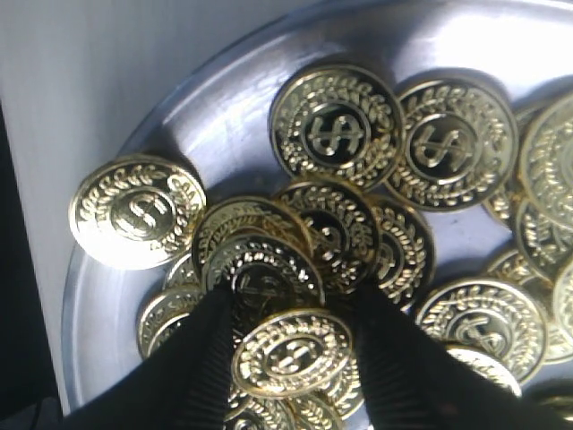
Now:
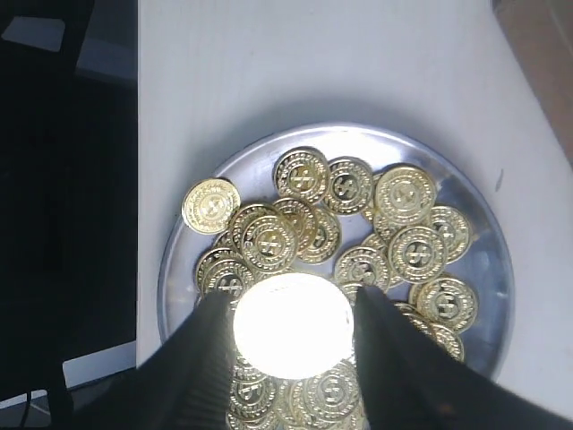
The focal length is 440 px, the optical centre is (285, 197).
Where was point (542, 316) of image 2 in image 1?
out of view
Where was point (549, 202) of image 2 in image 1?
out of view
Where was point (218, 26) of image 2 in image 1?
out of view
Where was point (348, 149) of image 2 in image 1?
[449, 50]
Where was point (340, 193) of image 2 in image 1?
[430, 161]
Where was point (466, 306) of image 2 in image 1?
out of view
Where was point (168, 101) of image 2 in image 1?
out of view
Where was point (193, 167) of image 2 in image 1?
[106, 126]
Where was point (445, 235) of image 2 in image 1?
out of view
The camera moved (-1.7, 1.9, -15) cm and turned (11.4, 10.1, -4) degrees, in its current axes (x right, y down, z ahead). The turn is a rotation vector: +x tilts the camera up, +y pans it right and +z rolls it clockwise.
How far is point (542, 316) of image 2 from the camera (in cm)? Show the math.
Same point in image 1: out of view, so can't triangulate
Depth ≈ 27.0 cm
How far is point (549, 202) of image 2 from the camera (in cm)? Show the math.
Same point in image 1: out of view, so can't triangulate
Depth ≈ 27.0 cm
